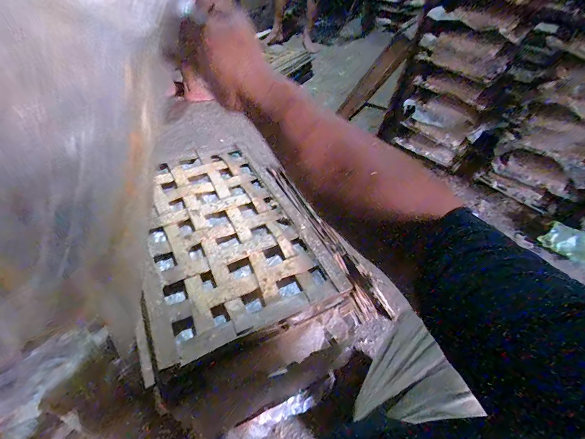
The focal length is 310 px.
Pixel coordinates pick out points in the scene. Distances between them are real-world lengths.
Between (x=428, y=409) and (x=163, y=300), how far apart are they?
1.514ft

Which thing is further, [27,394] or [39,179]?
[27,394]

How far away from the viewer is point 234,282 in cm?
54.8

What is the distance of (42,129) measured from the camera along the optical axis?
37.9cm

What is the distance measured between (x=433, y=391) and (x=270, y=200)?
0.47 m

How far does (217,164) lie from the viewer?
0.77m

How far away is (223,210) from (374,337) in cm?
66.5

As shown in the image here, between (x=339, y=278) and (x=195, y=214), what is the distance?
0.32m

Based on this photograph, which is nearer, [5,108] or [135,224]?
[5,108]

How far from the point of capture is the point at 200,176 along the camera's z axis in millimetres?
744

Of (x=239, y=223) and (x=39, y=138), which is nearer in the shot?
(x=39, y=138)

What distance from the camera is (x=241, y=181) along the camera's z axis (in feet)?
2.46

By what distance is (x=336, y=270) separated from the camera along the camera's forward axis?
0.57 metres

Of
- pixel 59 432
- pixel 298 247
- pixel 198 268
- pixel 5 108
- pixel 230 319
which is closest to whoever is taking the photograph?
pixel 5 108

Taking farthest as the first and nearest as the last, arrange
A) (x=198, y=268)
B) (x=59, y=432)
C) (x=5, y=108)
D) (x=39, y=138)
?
(x=59, y=432) > (x=198, y=268) > (x=39, y=138) > (x=5, y=108)

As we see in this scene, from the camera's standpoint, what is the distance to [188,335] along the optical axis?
481mm

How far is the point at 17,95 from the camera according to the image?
1.131 feet

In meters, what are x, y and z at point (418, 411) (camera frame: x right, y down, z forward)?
(0.205, 0.312, 0.508)

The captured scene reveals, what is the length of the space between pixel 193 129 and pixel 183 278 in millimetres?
404

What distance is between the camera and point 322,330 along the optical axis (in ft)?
1.80

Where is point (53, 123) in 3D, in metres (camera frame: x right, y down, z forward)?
(-0.293, -0.117, 0.382)

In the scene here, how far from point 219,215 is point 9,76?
15.35 inches

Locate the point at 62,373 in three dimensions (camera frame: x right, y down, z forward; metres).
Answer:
(-0.610, 0.408, 0.826)
